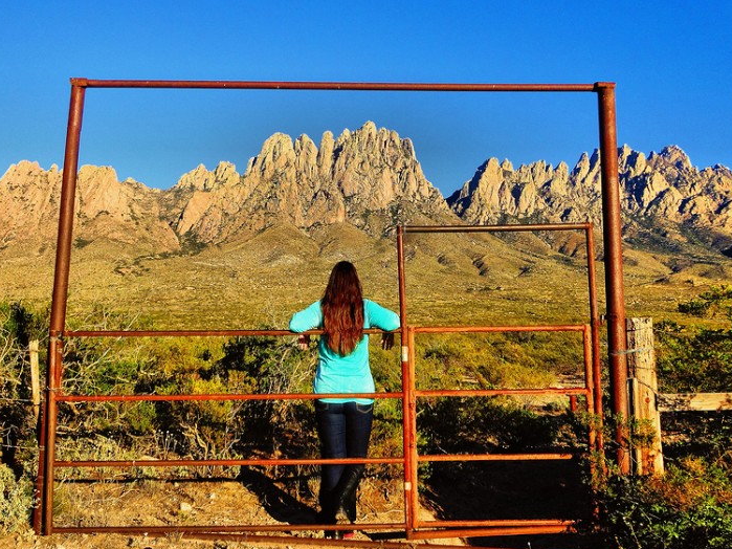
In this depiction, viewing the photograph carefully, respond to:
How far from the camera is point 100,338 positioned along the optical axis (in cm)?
683

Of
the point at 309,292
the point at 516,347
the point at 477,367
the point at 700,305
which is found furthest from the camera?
the point at 309,292

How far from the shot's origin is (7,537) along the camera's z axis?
4007 mm

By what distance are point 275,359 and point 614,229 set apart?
4.34 meters

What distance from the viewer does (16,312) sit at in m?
7.36

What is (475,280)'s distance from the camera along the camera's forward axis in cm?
7339

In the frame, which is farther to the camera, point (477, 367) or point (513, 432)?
point (477, 367)

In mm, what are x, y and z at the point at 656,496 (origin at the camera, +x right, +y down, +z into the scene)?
(1838, 1404, 3817)

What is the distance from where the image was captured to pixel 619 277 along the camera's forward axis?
4188 mm

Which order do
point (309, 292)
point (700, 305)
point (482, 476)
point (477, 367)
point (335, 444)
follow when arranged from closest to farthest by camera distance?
point (335, 444) < point (700, 305) < point (482, 476) < point (477, 367) < point (309, 292)

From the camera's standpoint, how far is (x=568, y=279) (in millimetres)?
71126

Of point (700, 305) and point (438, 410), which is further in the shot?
point (438, 410)

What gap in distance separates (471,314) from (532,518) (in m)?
32.5

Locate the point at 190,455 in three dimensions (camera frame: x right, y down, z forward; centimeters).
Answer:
(-181, 186, 612)

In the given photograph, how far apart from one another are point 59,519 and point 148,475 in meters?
1.01

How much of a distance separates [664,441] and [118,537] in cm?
507

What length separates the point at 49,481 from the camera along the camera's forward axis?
4.12 meters

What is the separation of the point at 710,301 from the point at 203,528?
4634 millimetres

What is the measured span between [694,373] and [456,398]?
2.49 metres

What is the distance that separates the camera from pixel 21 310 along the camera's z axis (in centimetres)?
742

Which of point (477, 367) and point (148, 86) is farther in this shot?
point (477, 367)

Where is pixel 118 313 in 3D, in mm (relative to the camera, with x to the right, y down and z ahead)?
(-3407, 543, 8126)

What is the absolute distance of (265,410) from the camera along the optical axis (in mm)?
6412
